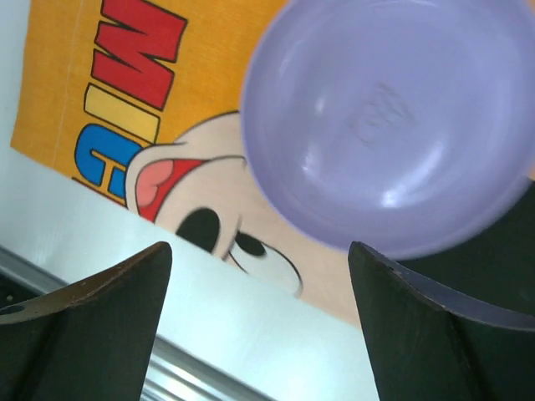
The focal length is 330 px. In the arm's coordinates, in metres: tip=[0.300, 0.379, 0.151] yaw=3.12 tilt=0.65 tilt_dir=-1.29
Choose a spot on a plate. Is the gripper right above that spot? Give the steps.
Plate: at (393, 117)
Going straight down, the gripper lands at: (293, 191)
Gap right in the image ≈ 0.072 m
Gap up in the image ≈ 0.059 m
Image right, in the arm's axes = (cos(yaw), sin(yaw)) = (cos(3.12), sin(3.12)) = (-1.000, 0.022)
Image up, in the arm's axes = (-sin(yaw), cos(yaw)) = (-0.022, -1.000)
Move = gap right · image right + gap up · image up = 0.072 · (-1.000, 0.022) + 0.059 · (-0.022, -1.000) = (-0.073, -0.057) m
Target = tip + move = (0.300, 0.379) + (-0.073, -0.057) = (0.227, 0.322) m
Distance to move = √((-0.073)² + (-0.057)²) = 0.093 m
Lined up (within 0.02 m)? 0.093 ≥ 0.02, so no
